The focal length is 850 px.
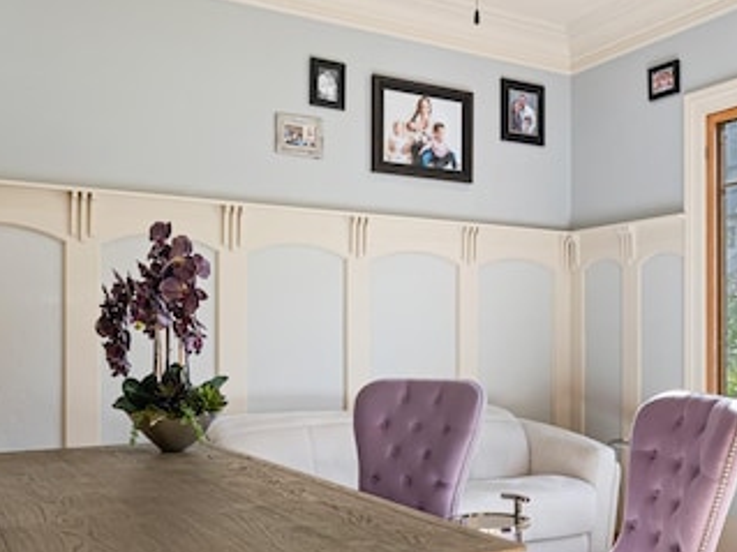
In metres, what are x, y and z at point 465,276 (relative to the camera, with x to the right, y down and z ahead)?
(0.60, 0.01, 5.17)

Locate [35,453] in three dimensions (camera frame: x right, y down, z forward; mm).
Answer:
(-985, 540, 2632)

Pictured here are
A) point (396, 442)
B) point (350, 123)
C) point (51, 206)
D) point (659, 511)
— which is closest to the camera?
point (659, 511)

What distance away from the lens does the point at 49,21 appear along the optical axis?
14.2 feet

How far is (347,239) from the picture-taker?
4.83 metres

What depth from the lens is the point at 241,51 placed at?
186 inches

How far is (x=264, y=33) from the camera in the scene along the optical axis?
4.79 metres

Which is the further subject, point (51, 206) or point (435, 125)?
point (435, 125)

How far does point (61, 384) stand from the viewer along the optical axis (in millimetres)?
4147

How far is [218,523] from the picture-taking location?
4.86 feet

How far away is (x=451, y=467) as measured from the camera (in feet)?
9.33

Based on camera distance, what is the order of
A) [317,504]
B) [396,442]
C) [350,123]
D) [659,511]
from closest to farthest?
[317,504], [659,511], [396,442], [350,123]

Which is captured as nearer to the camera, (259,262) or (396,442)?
(396,442)

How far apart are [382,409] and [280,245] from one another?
174 centimetres

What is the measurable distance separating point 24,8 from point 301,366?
212 cm

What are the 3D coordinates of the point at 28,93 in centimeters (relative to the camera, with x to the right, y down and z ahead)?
(-155, -82, 426)

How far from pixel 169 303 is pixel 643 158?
3.55 m

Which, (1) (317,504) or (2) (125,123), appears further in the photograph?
(2) (125,123)

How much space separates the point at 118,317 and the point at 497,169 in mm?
3396

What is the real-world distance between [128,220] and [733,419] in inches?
126

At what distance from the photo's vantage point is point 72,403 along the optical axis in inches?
163

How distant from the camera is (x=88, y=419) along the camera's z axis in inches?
164

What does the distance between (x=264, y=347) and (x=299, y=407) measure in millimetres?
379
